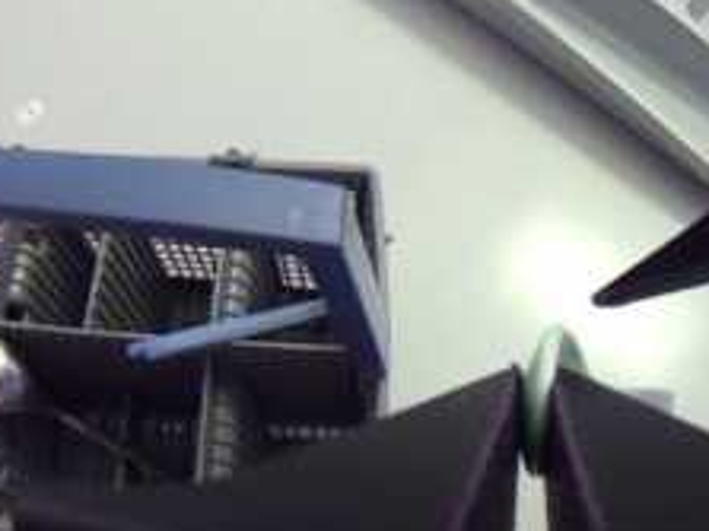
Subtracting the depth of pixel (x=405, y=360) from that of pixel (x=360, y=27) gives 0.106 m.
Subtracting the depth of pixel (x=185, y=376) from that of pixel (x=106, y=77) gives 0.181 m.
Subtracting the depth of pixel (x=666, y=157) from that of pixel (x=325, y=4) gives 0.064 m.
